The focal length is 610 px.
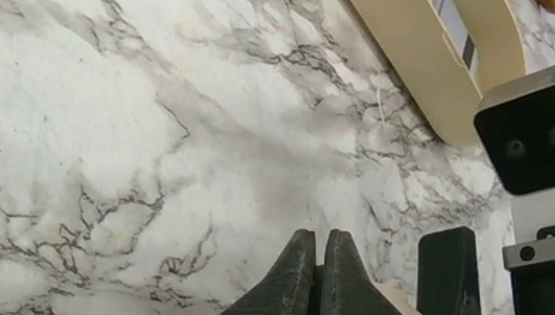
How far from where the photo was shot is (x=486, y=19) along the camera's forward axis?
404 mm

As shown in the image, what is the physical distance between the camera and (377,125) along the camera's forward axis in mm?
327

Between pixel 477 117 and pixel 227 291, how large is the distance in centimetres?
11.7

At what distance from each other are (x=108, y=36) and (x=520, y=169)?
16.0 centimetres

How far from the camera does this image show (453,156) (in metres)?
0.395

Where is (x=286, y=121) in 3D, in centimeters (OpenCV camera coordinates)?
(0.5, -1.6, 27.0)

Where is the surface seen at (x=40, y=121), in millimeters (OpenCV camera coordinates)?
(-67, -10, 186)

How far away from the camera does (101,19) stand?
8.15 inches

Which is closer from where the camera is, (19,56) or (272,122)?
(19,56)

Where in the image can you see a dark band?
(470,53)

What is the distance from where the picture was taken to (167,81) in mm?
224

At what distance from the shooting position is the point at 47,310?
178 millimetres

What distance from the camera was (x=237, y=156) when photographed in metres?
0.244

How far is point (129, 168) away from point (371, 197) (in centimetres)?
14.5

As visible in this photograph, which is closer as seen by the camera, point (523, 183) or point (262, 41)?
point (523, 183)

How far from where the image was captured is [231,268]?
0.761 feet

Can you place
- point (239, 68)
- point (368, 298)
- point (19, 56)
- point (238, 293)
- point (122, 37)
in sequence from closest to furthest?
point (368, 298) < point (19, 56) < point (122, 37) < point (238, 293) < point (239, 68)

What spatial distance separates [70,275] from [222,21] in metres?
0.116
